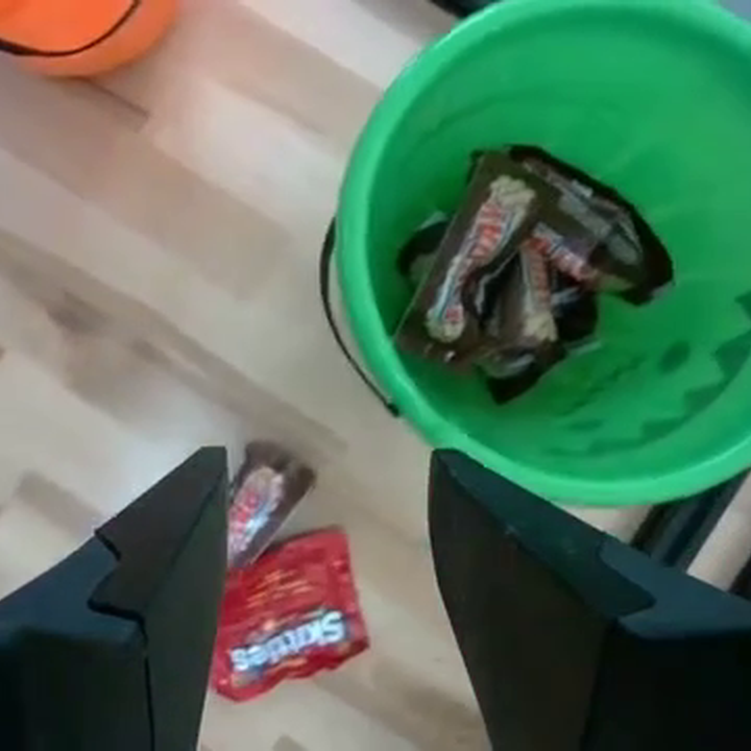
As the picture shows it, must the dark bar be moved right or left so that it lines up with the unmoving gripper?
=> right
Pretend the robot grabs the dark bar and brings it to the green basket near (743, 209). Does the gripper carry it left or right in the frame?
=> right
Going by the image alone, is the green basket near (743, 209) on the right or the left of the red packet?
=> right
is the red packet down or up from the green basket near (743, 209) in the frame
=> down
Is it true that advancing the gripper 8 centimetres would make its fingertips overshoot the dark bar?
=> No
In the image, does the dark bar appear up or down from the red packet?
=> up
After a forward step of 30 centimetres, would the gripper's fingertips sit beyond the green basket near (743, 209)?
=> Yes
